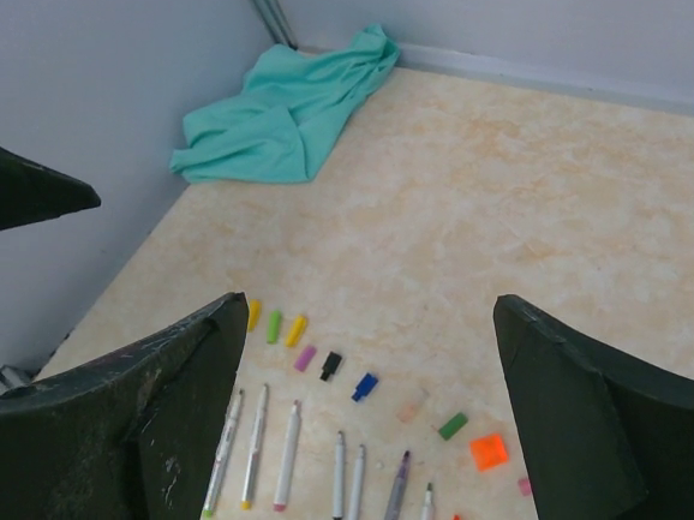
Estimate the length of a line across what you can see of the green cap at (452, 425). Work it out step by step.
Physical size ~ 3.1 cm
Opposite edges: (441, 436), (464, 415)
Apparent size = sqrt((464 - 441)**2 + (436 - 415)**2) = 31 px
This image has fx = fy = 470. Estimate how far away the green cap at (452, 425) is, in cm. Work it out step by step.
Depth = focal length * physical size / apparent size = 470 * 3.1 / 31 = 47.0 cm
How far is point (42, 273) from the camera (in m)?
0.706
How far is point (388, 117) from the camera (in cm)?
73.8
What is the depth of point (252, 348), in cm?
59.3
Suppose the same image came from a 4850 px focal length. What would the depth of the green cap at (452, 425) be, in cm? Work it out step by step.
Depth = focal length * physical size / apparent size = 4850 * 3.1 / 31 = 485.0 cm
